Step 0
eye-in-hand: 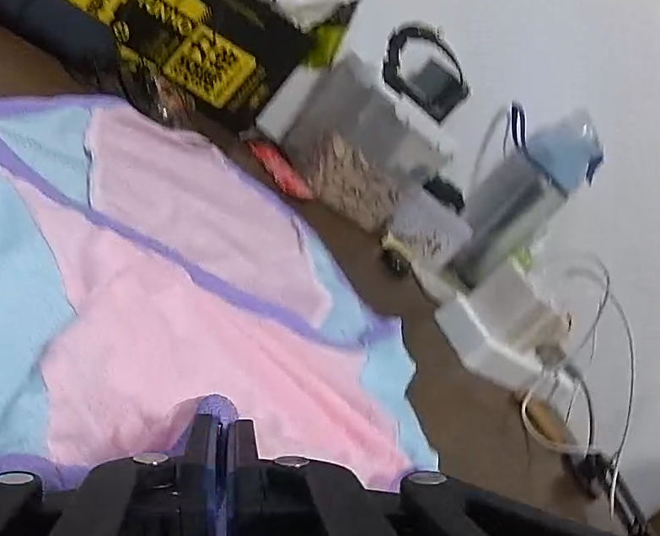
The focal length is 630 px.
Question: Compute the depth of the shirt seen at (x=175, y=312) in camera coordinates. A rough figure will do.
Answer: 26 cm

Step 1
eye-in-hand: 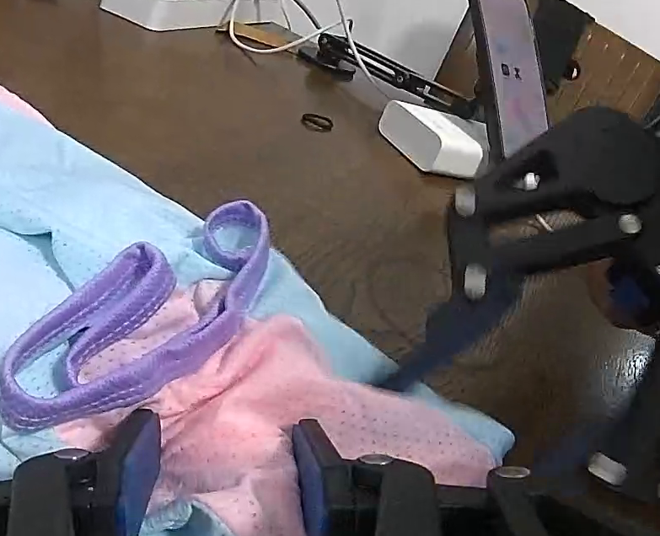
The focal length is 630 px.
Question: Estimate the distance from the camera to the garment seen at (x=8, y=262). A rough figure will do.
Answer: 19 cm

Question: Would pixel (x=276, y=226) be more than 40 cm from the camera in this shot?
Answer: nope

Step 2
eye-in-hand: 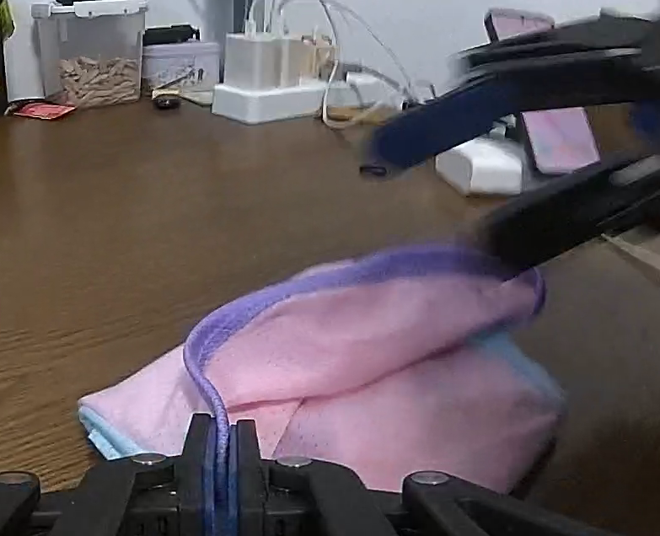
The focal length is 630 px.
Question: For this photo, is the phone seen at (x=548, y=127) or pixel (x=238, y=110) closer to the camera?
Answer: the phone seen at (x=548, y=127)

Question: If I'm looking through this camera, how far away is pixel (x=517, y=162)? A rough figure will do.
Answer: 49 cm

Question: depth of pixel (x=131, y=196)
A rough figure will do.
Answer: 43 cm

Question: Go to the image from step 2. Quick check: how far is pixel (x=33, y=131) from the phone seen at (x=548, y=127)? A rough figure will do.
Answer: 49 cm

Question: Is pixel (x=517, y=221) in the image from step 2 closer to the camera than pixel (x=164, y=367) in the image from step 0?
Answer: yep

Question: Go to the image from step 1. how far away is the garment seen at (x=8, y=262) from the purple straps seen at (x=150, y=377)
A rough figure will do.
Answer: 8 cm

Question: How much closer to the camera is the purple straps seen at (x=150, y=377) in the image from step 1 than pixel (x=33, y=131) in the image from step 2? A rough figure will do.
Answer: 42 cm

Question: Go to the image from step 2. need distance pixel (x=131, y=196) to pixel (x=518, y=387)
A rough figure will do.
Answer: 31 cm

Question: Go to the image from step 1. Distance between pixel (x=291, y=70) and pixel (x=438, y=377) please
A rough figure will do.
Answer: 36 cm

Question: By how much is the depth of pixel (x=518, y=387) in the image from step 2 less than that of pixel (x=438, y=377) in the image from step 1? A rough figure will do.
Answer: 4 cm

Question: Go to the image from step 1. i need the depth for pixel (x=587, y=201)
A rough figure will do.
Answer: 20 cm

